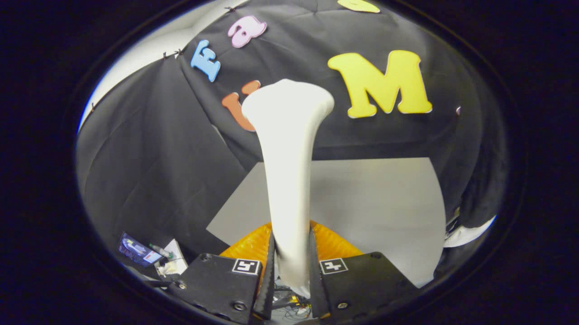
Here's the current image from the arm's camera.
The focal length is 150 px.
1. What's the z-distance of the spot at pixel column 210, row 78 from the camera? Roughly is fine. Reply in plain English.
The depth of the spot at pixel column 210, row 78 is 506mm.
2. how far away is the grey sheet at column 375, row 203 from the camera in this shot
Roughly is fine. Reply in plain English.
From the viewpoint of this photo, the grey sheet at column 375, row 203 is 212mm away.
3. Which of these two is further from the camera: the spot at pixel column 277, row 70, the white garment steamer at column 289, row 180? Reply in plain English.
Of the two, the spot at pixel column 277, row 70 and the white garment steamer at column 289, row 180, the farther is the spot at pixel column 277, row 70.
4. the depth at the spot at pixel column 305, row 179? Roughly is fine. Reply in plain English.
The estimated depth of the spot at pixel column 305, row 179 from the camera is 121mm.
5. Any idea how far the spot at pixel column 195, row 130 is from the white garment steamer at column 289, row 180? Roughly is fine. Reply in plain English.
The Euclidean distance from the spot at pixel column 195, row 130 to the white garment steamer at column 289, row 180 measures 801mm.
6. Distance from the spot at pixel column 276, row 225 to the grey sheet at column 375, row 203? Roughly is fine. Reply in plain English.
The 3D distance between the grey sheet at column 375, row 203 and the spot at pixel column 276, row 225 comes to 182mm.
